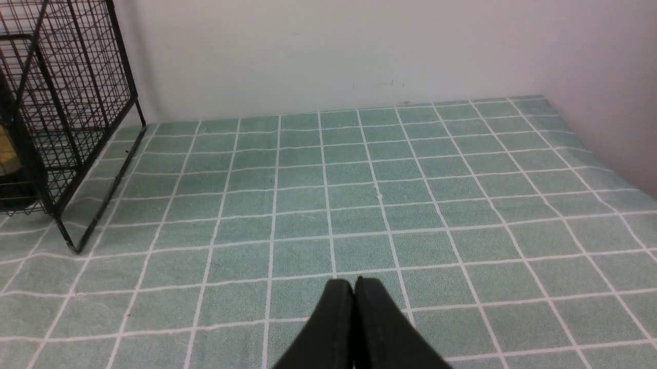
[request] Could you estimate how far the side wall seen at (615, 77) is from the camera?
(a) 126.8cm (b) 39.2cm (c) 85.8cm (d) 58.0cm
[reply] d
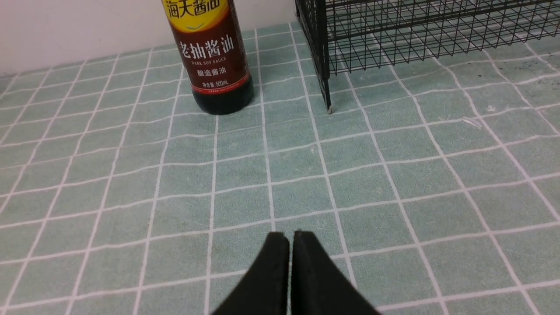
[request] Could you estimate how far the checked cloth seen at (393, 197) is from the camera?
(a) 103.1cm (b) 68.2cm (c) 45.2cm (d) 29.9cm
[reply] d
